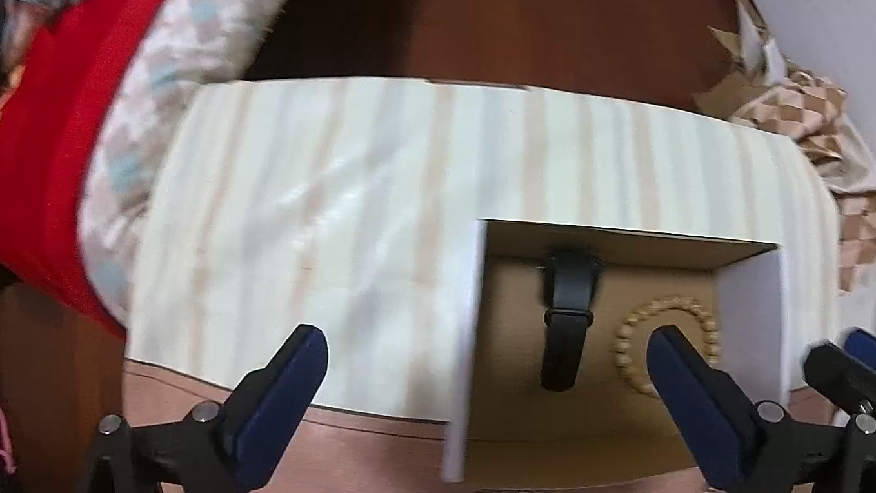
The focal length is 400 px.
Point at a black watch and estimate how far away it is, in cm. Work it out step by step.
Location: (568, 311)
Endpoints: (543, 320), (592, 321)
Size in the image = sqrt((592 - 543)^2 + (321 - 320)^2) = 49 px
Physical size: about 2.4 cm
Depth = focal length * physical size / size in the image = 400 * 2.4 / 49 = 19.6 cm
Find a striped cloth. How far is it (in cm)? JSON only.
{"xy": [328, 175], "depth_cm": 24.6}
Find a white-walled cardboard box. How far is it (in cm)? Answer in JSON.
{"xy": [466, 324], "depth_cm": 15.8}
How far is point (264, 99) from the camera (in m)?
0.261
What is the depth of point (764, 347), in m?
0.179
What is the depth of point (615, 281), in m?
0.236
